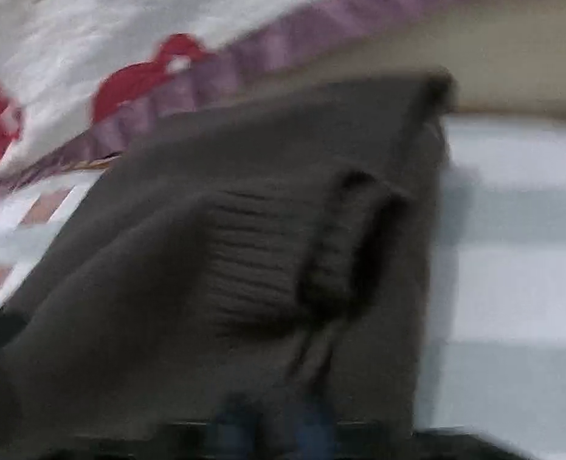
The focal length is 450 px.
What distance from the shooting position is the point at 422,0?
31.9 cm

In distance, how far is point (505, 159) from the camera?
1.185ft

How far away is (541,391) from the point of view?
0.693 ft

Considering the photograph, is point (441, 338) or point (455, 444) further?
point (441, 338)

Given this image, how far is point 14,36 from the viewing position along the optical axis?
44.2 centimetres

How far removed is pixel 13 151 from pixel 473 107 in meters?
0.591

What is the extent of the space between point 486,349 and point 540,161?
196mm

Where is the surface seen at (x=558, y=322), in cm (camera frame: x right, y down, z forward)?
(16.8, 5.0, 23.8)

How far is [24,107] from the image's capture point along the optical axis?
0.516 meters

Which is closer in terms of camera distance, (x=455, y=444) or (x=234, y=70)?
(x=455, y=444)

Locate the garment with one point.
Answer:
(226, 243)

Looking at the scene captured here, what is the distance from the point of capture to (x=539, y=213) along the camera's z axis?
12.04 inches

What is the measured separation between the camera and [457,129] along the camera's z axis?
1.330 ft

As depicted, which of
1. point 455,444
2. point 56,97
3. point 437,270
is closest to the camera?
point 455,444

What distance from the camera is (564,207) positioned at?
30.4 cm

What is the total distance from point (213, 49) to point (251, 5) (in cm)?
6.1

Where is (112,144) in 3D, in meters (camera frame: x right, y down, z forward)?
(-0.203, -0.108, 0.524)

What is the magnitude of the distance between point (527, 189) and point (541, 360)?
15.6 cm
